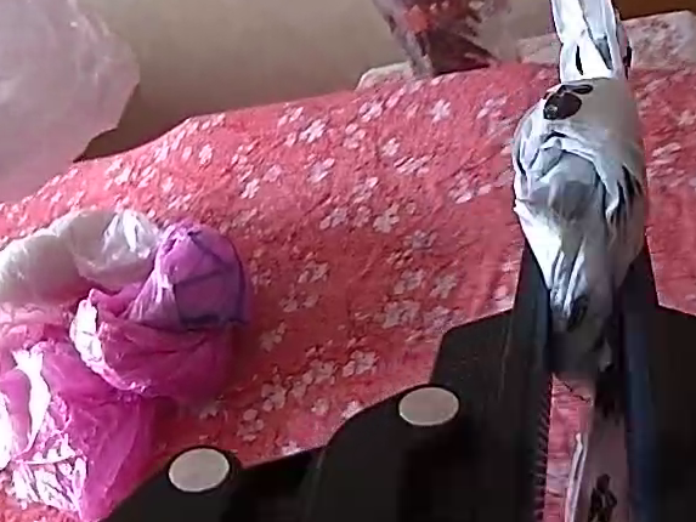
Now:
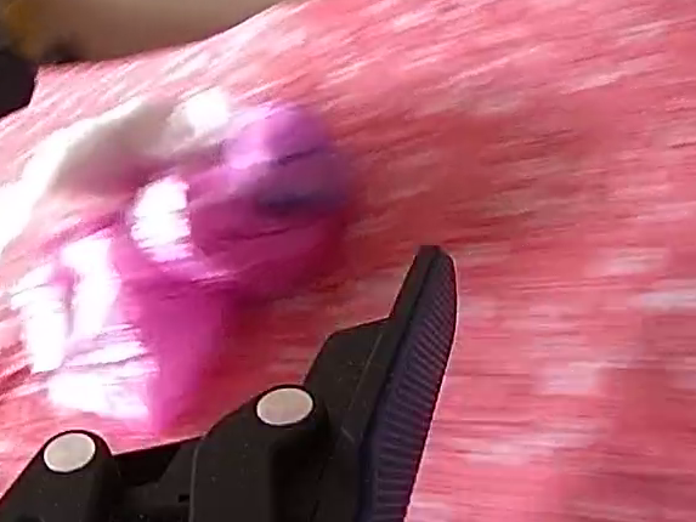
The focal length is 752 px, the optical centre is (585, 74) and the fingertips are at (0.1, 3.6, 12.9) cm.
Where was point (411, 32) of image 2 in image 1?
[309, 146]
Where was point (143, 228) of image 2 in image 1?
[80, 341]
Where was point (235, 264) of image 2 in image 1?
[157, 375]
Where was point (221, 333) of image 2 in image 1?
[147, 436]
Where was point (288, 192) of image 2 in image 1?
[200, 308]
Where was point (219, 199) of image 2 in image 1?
[142, 316]
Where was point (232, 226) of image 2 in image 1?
[153, 341]
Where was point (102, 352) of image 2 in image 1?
[48, 452]
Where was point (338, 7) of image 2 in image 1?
[245, 123]
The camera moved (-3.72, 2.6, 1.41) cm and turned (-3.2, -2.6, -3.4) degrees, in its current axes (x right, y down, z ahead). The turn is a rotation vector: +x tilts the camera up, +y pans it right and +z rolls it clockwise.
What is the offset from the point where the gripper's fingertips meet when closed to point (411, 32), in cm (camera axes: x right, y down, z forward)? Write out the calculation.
Match in image 1: (309, 146)
Lens distortion: too large to triangulate
Depth by eye: about 32.6 cm
Right of the camera: about -7.7 cm
Down from the camera: about -1.9 cm
Offset = (right, down, depth) - fingertips = (-7.7, -1.9, 32.6) - (0.1, 3.6, 12.9) = (-7.8, -5.5, 19.7) cm
Would closing now pinch that exact spot? no
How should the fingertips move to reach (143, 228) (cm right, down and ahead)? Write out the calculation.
Match in image 1: (80, 341)
Lens distortion: too large to triangulate
Depth by eye: about 22.1 cm
Right of the camera: about -15.1 cm
Down from the camera: about 5.3 cm
Offset = (right, down, depth) - fingertips = (-15.1, 5.3, 22.1) - (0.1, 3.6, 12.9) = (-15.2, 1.7, 9.2) cm
Would closing now pinch that exact spot? no
